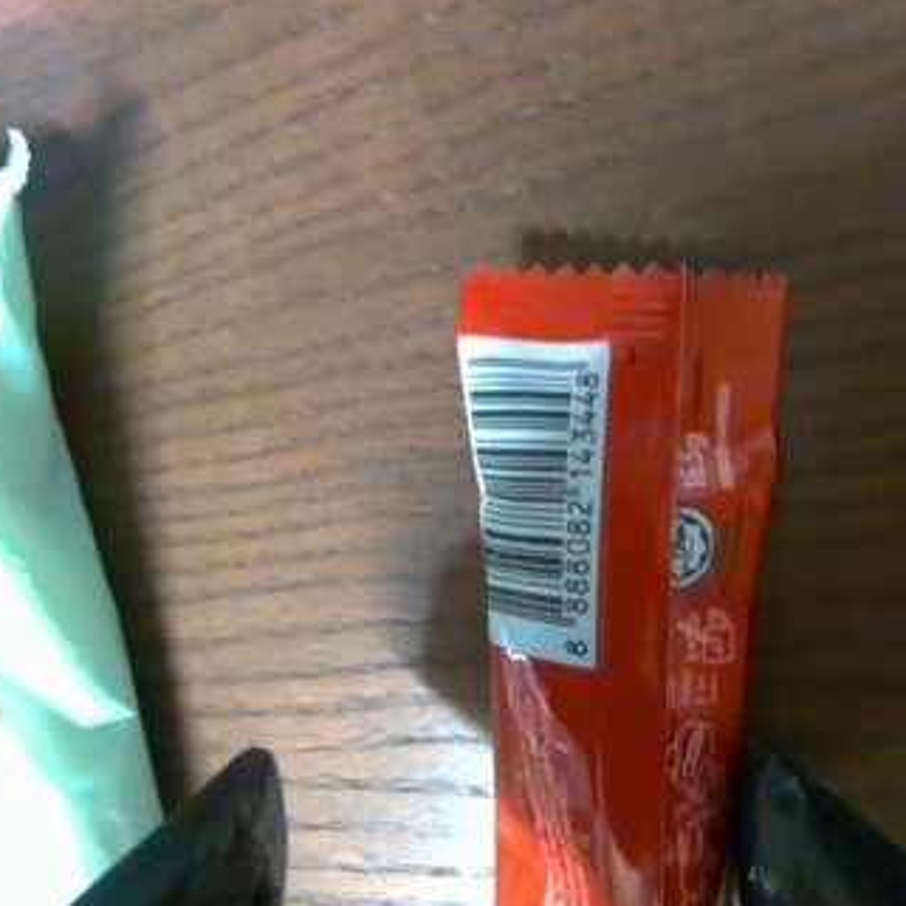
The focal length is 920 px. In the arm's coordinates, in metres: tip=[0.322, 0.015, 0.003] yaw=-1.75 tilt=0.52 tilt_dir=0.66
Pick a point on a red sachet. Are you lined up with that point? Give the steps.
Red sachet: pixel (622, 362)
Spot straight below the gripper: (507, 806)
Offset right in the image ≈ 0.012 m
Offset up in the image ≈ 0.048 m
Image right, in the arm's axes = (cos(yaw), sin(yaw)) = (cos(-1.75), sin(-1.75)) = (-0.178, -0.984)
Image up, in the arm's axes = (-sin(yaw), cos(yaw)) = (0.984, -0.178)
Move = offset right × image right + offset up × image up = 0.012 × (-0.178, -0.984) + 0.048 × (0.984, -0.178) = (0.045, -0.020) m
Target = tip + move = (0.322, 0.015) + (0.045, -0.020) = (0.367, -0.005) m
Length of the move = √(0.045² + (-0.020)²) = 0.049 m
Lined up (within 0.02 m)? 0.049 ≥ 0.02, so no
